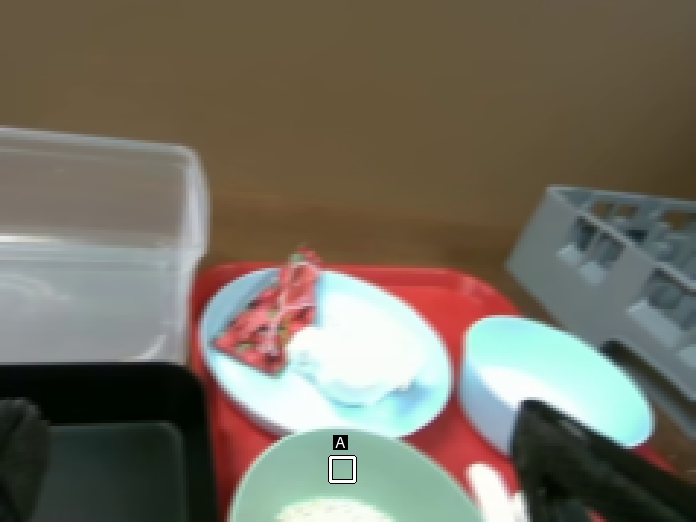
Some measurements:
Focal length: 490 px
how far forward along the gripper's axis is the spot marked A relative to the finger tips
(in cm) Around 10.8 cm
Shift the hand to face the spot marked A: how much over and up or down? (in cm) 3.3 cm right, 14.3 cm down
